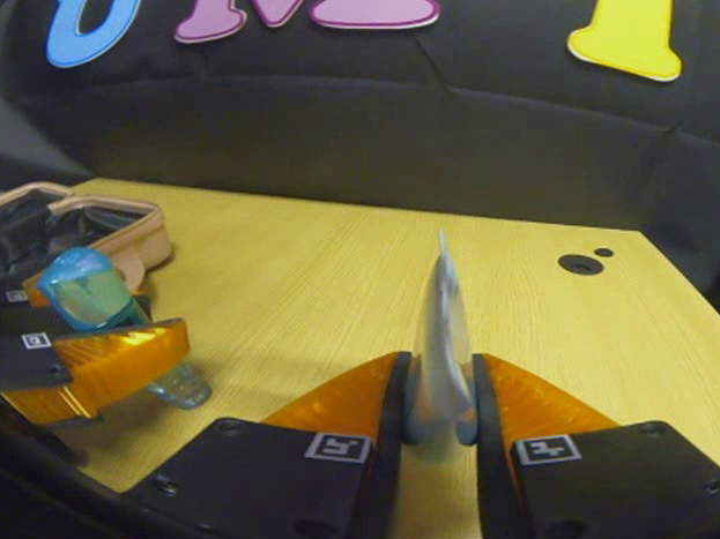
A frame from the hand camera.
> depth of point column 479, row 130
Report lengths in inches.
15.6 in.
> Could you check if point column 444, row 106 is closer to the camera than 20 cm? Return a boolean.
False
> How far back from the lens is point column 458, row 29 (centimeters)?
29.8 cm.
